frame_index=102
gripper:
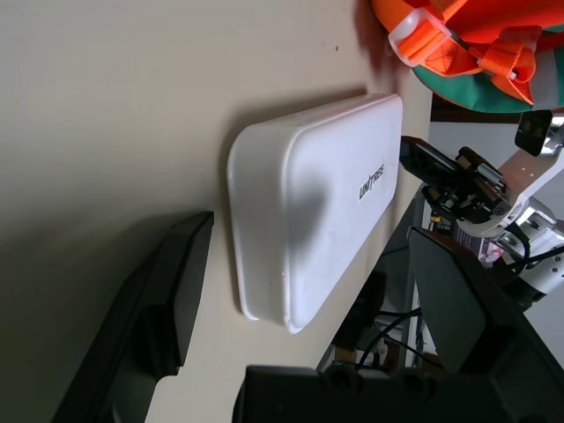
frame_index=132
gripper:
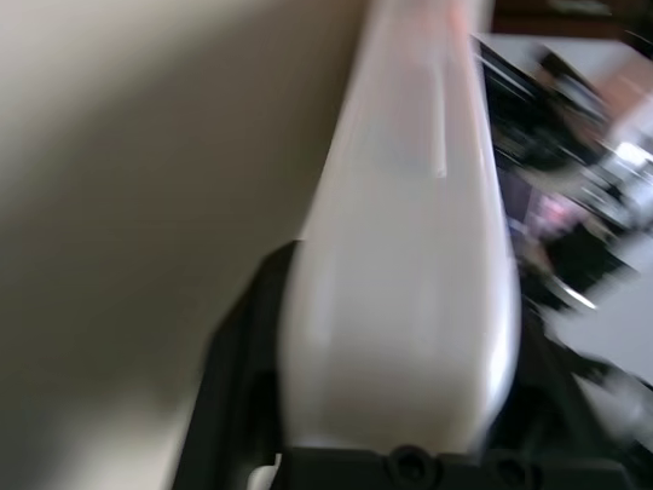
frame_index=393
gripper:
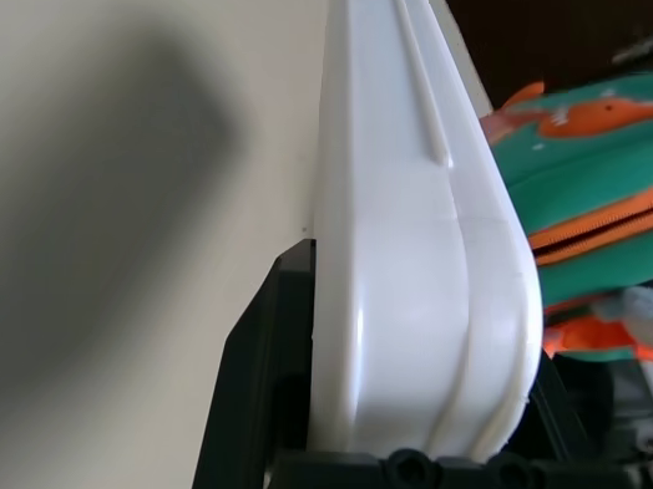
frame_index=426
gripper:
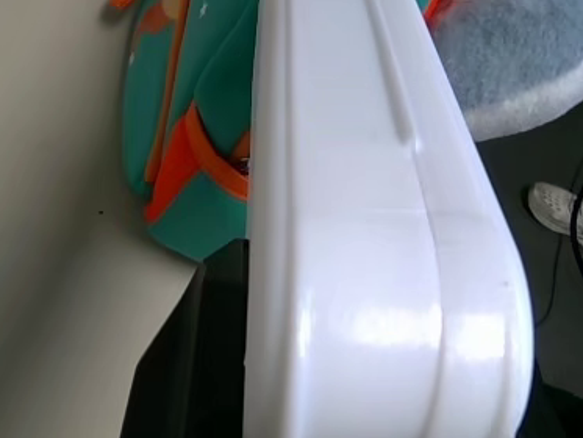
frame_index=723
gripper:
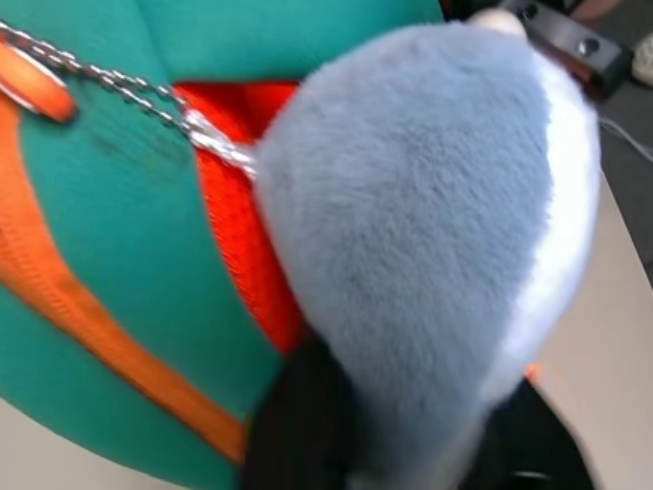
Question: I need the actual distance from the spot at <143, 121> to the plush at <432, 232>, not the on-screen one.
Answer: 5.3 cm.

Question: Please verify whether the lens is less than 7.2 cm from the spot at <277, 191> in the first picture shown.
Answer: No.

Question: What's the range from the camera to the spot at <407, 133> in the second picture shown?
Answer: 9.6 cm.

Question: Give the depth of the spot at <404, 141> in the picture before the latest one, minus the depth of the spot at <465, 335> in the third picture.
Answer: 2.1 cm.

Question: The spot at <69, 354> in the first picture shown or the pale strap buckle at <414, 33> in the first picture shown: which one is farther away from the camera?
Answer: The pale strap buckle at <414, 33> in the first picture shown.

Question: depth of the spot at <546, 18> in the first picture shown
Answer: 24.2 cm.

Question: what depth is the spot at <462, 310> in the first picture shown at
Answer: 9.0 cm.

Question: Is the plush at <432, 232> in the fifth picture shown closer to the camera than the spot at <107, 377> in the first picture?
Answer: No.

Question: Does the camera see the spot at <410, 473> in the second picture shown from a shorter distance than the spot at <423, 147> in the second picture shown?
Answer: Yes.

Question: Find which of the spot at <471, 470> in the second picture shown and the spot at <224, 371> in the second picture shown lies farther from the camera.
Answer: The spot at <224, 371> in the second picture shown.

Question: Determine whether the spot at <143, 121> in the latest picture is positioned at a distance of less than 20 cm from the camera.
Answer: Yes.

